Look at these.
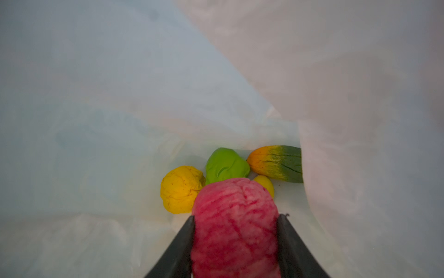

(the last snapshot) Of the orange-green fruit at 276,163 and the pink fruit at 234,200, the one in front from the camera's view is the pink fruit.
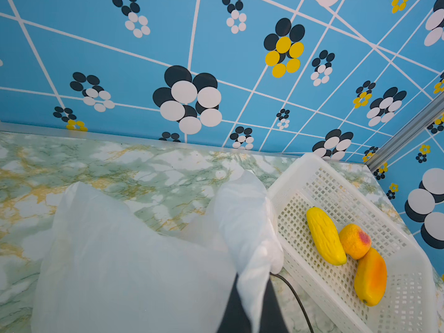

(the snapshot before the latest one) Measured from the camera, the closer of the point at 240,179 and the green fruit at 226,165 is the point at 240,179.
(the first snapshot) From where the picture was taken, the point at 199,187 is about 23.9 centimeters away.
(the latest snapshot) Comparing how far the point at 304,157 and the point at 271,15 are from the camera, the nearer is the point at 271,15.
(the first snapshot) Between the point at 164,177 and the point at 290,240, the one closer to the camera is the point at 290,240.
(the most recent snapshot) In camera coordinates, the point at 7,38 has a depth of 36.7 centimeters.
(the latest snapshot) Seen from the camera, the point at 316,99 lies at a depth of 52.4 centimeters.
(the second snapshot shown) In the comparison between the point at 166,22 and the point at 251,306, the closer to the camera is the point at 251,306.
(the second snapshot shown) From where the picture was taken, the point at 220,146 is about 61.2 centimeters away.
